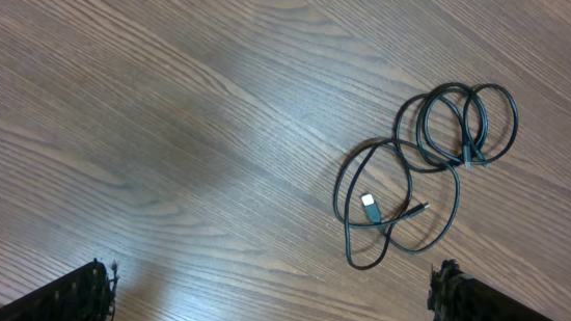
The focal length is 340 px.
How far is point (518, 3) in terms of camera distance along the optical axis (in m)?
0.441

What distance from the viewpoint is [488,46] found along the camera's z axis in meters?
0.441

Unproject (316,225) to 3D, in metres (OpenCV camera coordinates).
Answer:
(0.039, 0.084, 0.432)

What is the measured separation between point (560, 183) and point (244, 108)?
46.1cm

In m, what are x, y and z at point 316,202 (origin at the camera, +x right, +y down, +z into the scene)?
(0.038, 0.053, 0.428)

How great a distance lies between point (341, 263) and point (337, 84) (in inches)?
9.06

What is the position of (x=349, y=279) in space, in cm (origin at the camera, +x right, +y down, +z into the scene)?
(8.5, 16.0, 45.1)

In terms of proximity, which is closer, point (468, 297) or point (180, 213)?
point (468, 297)

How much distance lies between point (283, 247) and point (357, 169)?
13.6cm

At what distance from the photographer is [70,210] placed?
378 mm

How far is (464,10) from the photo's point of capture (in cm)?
43.0

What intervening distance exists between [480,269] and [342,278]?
0.676 feet

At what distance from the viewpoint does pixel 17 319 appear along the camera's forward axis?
62mm

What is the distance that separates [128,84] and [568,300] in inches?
27.22

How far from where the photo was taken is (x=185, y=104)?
38.5cm

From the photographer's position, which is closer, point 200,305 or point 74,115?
point 74,115

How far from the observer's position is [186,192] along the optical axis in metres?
0.398

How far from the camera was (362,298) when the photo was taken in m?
0.458

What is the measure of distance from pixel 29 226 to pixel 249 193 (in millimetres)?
253

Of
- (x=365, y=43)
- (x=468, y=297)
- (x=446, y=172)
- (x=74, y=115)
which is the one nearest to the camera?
(x=468, y=297)

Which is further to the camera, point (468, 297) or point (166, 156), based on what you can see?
point (166, 156)

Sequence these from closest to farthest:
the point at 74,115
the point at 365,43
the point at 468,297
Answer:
the point at 468,297
the point at 74,115
the point at 365,43

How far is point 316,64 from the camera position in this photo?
0.406 metres
